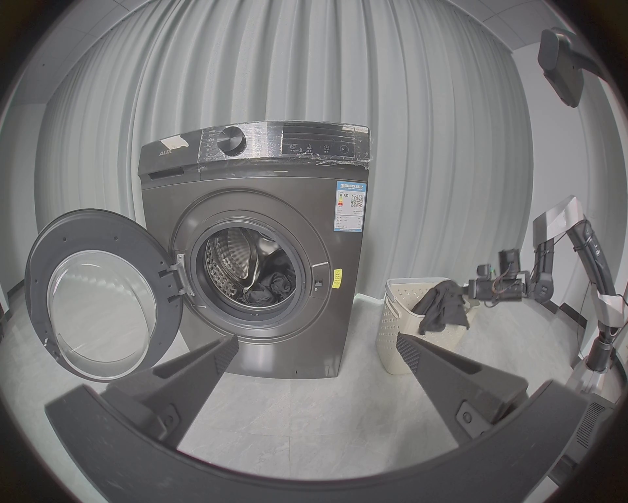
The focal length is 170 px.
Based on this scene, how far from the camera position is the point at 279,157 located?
317 mm

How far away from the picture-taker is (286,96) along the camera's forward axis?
2.175 feet

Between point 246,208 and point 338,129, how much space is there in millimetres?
268

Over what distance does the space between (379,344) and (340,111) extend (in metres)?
1.219

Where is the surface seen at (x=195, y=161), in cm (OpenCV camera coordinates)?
(-26.4, -19.9, 30.5)

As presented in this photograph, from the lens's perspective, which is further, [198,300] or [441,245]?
[441,245]

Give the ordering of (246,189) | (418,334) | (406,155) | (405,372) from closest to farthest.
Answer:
1. (246,189)
2. (418,334)
3. (405,372)
4. (406,155)

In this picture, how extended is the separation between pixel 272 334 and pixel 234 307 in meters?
0.159

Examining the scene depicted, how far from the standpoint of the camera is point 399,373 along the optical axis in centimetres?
58.4

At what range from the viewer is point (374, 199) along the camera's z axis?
0.962m

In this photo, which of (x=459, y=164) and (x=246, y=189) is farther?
(x=459, y=164)

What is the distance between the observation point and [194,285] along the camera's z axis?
16.82 inches

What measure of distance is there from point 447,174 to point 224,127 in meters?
1.217

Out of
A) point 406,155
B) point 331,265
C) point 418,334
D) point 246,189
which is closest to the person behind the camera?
point 246,189

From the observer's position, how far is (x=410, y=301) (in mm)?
734

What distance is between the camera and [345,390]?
1.794 feet

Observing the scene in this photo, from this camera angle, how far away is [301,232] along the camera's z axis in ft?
1.288

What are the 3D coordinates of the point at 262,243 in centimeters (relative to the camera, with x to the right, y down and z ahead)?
(-21.1, -3.2, 68.4)

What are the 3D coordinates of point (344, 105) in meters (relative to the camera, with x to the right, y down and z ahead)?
(0.170, -0.803, 0.754)

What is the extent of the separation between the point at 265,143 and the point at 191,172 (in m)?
0.189

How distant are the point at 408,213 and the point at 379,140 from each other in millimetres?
470

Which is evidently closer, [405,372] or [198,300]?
[198,300]

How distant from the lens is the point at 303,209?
366 millimetres
